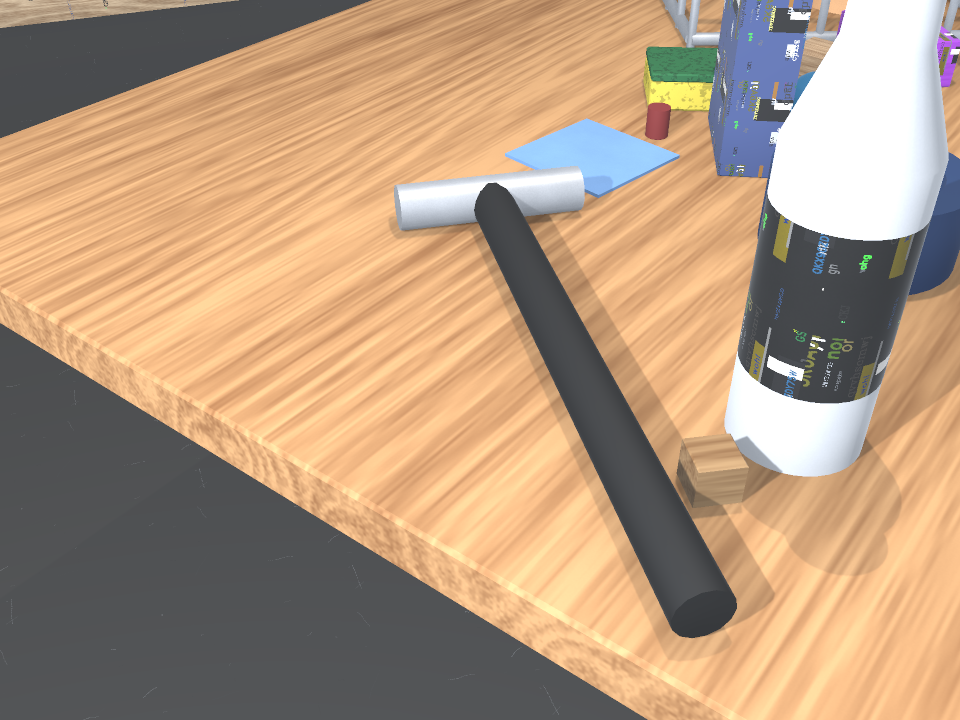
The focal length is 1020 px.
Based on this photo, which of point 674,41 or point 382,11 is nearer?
point 674,41

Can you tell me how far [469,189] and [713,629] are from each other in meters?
0.312

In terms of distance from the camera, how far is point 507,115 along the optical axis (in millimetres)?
734

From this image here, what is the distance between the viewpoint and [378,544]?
0.430 metres

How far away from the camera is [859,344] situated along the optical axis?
0.391 metres

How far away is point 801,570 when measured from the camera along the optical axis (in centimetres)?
39.0

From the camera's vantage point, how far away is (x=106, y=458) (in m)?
1.513

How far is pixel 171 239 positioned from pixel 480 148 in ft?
0.713

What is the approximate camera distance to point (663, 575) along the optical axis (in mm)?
362

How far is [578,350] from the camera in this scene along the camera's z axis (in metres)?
0.461

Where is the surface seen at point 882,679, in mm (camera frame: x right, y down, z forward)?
(139, 110, 351)

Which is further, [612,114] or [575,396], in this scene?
[612,114]

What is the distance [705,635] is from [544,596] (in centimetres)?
6.0

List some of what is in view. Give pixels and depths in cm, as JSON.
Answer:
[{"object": "block", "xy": [712, 470], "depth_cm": 40.5}, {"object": "tile", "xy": [595, 155], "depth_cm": 67.6}]

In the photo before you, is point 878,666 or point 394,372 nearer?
point 878,666

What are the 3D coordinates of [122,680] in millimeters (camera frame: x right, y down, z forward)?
(-422, 379, 1202)

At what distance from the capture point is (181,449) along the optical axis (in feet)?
5.016

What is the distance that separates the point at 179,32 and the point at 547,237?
2726 millimetres
